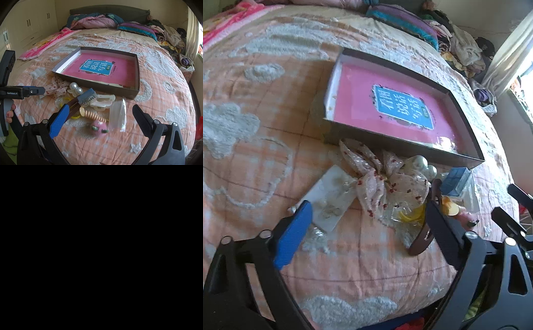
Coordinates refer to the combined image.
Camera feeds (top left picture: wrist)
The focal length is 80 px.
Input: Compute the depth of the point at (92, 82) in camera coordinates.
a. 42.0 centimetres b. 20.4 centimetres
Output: b. 20.4 centimetres
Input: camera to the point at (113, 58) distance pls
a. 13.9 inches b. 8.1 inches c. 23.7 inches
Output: a. 13.9 inches
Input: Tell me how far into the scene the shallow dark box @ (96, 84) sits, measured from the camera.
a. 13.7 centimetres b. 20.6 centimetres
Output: b. 20.6 centimetres
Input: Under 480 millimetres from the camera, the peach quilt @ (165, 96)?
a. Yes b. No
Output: a. Yes
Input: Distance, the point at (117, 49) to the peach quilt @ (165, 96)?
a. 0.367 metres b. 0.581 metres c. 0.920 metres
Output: a. 0.367 metres
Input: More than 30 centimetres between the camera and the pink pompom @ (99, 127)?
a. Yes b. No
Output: b. No
